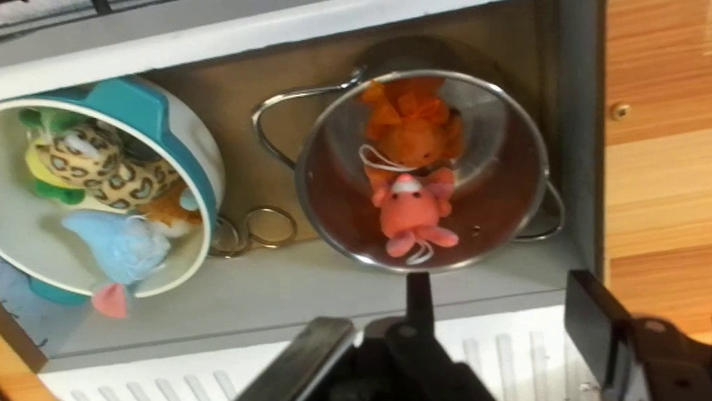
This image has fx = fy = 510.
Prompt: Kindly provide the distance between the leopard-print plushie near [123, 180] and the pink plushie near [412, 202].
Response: 153 millimetres

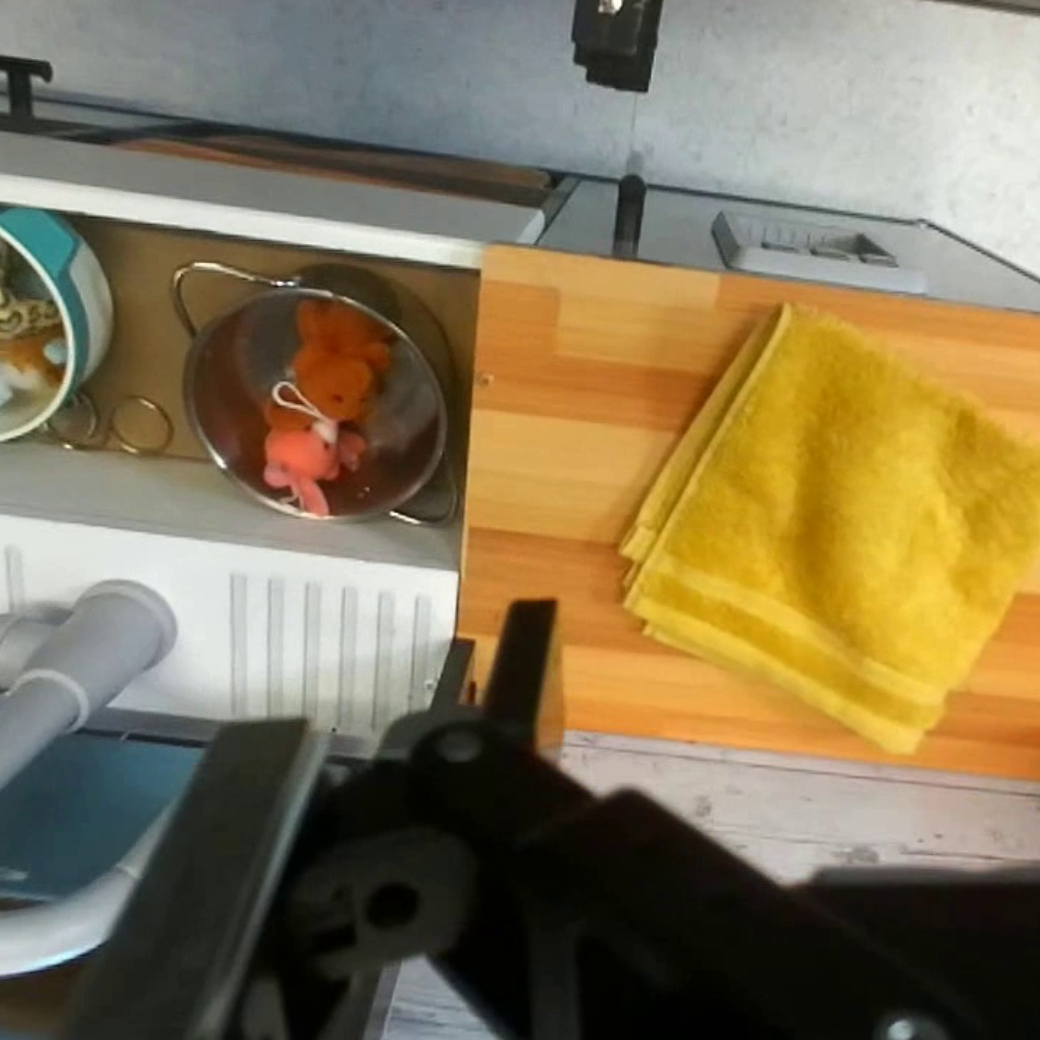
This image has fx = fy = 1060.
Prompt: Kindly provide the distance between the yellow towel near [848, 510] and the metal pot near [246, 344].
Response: 313 millimetres

